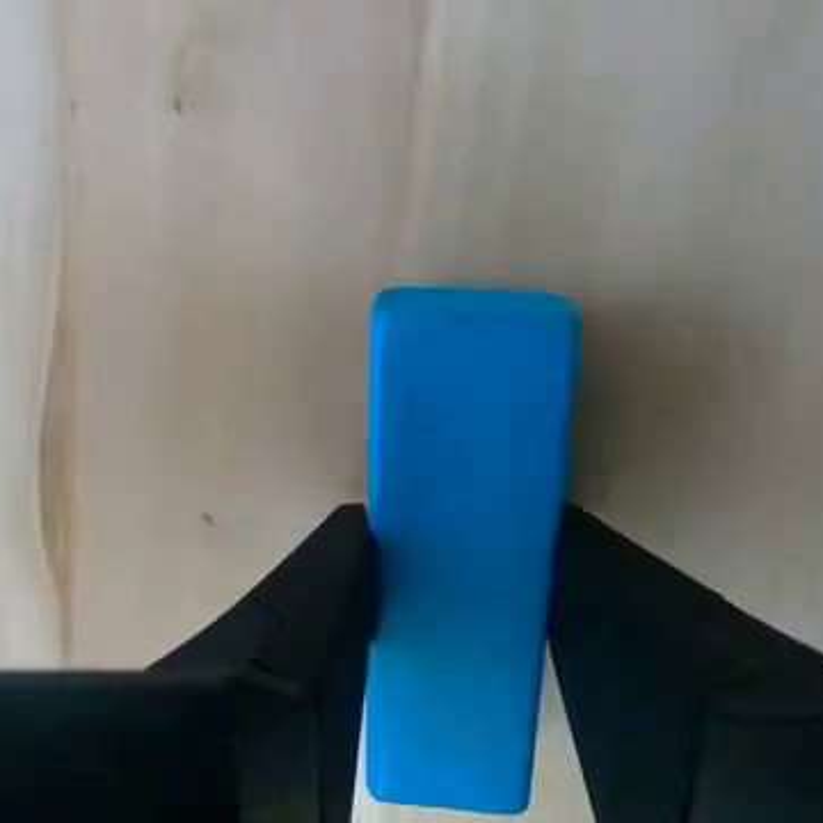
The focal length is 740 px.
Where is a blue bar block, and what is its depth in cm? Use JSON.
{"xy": [472, 378], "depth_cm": 8.8}
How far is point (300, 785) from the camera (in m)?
0.054
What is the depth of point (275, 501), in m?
0.114
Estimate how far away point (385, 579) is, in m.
0.094
